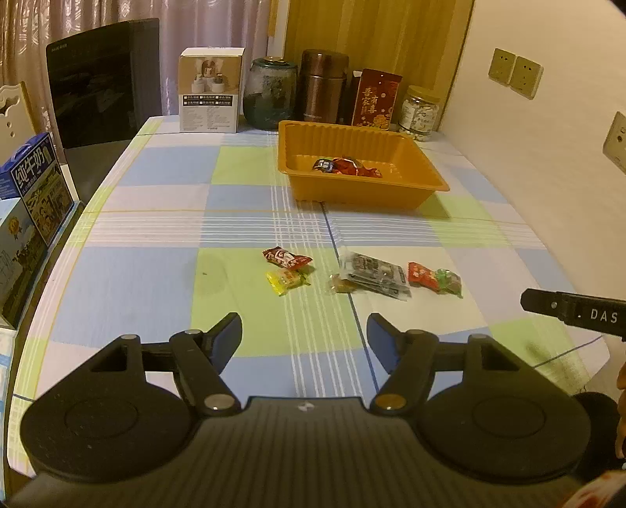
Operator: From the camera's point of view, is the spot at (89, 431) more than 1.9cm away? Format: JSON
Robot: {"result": true}
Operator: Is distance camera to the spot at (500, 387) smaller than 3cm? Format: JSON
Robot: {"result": false}
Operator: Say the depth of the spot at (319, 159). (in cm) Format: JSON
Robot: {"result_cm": 51.9}
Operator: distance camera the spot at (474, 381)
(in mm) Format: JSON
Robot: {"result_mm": 61}
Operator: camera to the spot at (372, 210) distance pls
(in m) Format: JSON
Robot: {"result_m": 0.456}
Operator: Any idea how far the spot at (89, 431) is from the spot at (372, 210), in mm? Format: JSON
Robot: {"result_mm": 454}
